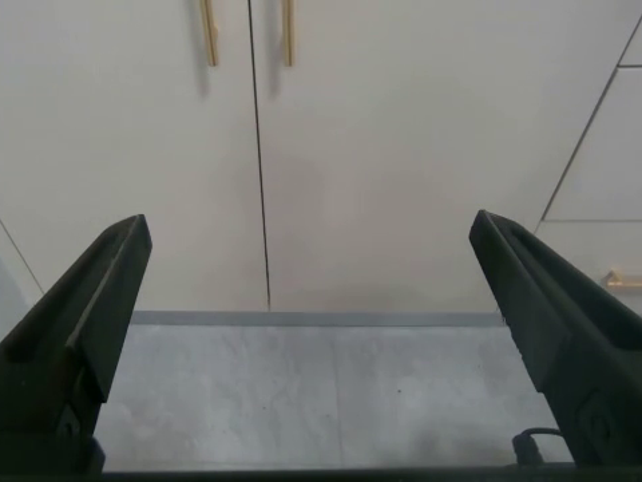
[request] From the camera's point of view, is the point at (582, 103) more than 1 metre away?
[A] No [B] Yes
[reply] A
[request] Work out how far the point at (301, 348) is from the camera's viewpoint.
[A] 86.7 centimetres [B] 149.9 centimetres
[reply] A
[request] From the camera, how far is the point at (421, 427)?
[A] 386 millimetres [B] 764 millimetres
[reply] B
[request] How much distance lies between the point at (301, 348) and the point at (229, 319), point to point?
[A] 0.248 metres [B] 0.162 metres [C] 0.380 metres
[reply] B
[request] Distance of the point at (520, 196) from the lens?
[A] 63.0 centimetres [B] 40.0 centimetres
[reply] A
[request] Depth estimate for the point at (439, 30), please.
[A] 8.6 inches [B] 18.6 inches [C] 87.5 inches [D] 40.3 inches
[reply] B
